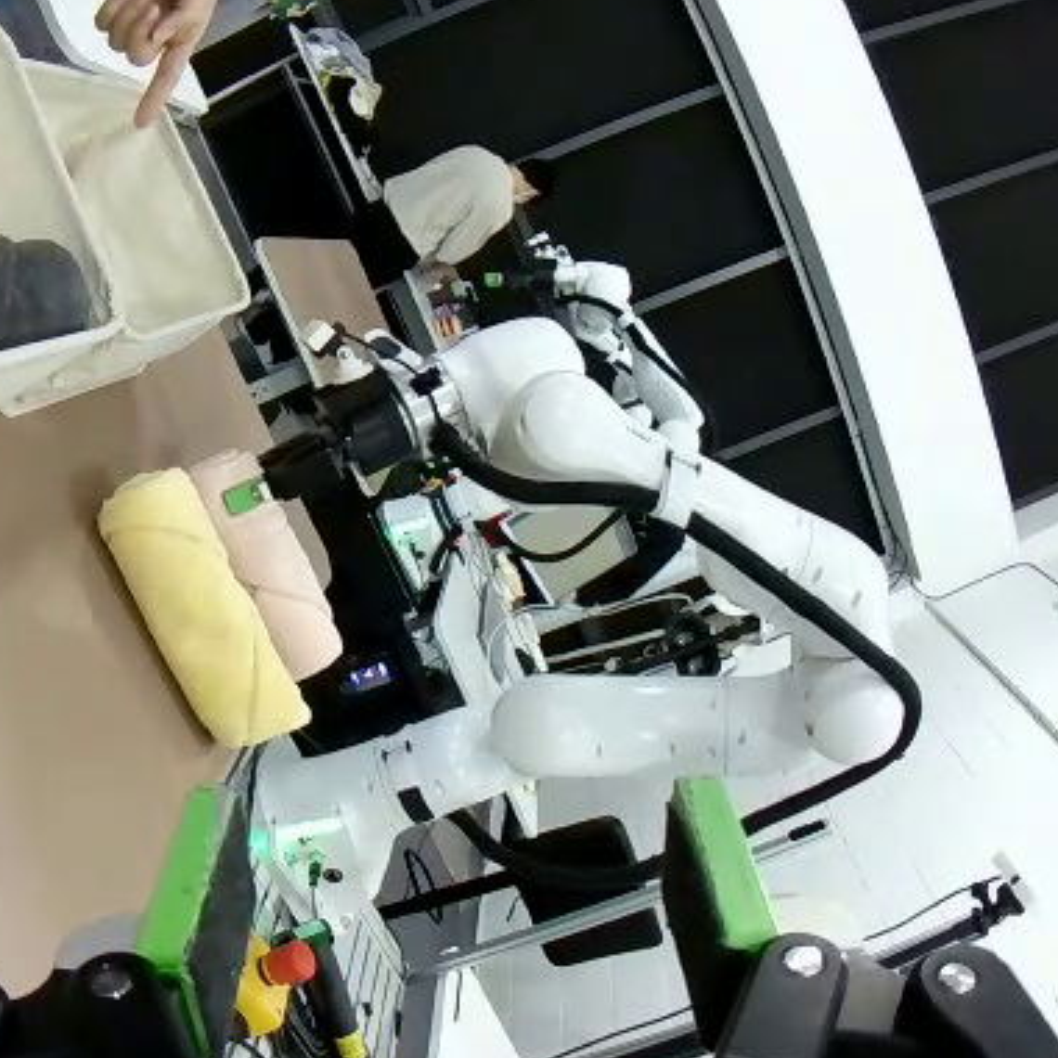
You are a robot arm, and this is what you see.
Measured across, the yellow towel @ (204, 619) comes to 74 mm.
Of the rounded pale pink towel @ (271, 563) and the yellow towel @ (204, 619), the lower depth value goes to the yellow towel.
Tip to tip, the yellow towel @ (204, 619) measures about 214 mm.
